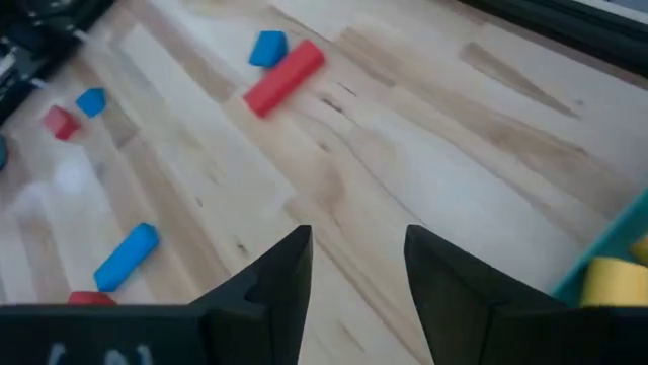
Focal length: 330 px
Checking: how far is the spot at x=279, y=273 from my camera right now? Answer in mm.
Its depth is about 71 mm.
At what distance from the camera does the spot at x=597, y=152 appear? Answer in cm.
Close to 21.9 cm.
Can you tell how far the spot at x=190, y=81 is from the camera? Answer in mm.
Its depth is about 405 mm.
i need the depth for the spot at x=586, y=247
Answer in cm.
Looks like 20.5 cm.
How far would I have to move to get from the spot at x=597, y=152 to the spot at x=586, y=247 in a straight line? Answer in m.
0.066 m or so.
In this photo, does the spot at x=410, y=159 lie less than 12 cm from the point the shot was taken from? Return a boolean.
false
